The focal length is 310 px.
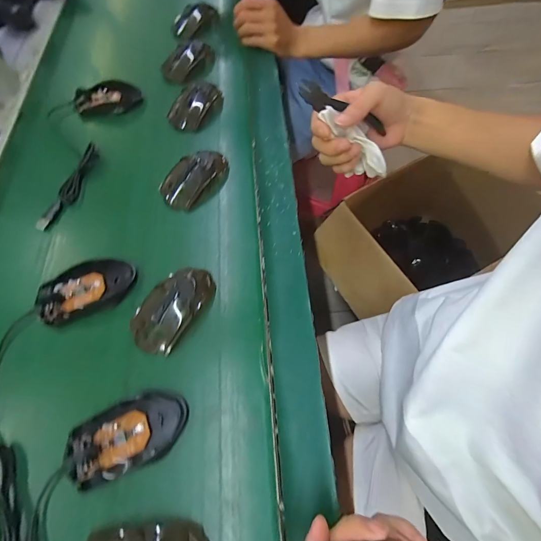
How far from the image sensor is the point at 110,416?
308 millimetres

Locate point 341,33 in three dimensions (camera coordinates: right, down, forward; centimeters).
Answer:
(13.7, -45.6, 58.8)

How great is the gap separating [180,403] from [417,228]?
3.830 ft

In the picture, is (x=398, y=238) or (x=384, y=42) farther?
(x=398, y=238)

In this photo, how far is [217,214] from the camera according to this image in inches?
16.72

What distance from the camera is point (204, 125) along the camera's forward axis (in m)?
0.500

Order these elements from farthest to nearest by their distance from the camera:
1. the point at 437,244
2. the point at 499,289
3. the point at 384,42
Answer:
the point at 437,244 > the point at 384,42 > the point at 499,289

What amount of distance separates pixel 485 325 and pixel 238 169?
14.41 inches

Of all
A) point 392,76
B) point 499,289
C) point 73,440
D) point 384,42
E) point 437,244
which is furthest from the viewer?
point 437,244

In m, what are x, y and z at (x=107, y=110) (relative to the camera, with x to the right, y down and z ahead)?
(-0.275, -0.269, 0.520)

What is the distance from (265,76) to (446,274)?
0.924m

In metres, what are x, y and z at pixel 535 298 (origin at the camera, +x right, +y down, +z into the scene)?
(0.215, 0.023, 0.247)

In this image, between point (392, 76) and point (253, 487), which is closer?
point (253, 487)

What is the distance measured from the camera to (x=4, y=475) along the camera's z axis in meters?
0.292

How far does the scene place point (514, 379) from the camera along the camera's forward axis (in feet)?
0.966

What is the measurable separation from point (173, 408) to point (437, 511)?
1.240 feet

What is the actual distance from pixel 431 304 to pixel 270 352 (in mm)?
308

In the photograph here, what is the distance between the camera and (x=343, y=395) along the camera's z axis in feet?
1.732

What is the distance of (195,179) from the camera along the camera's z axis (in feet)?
1.385

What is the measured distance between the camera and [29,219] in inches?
21.68

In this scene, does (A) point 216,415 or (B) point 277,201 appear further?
(B) point 277,201

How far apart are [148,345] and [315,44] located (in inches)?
24.85

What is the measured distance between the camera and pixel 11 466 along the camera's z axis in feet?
0.994
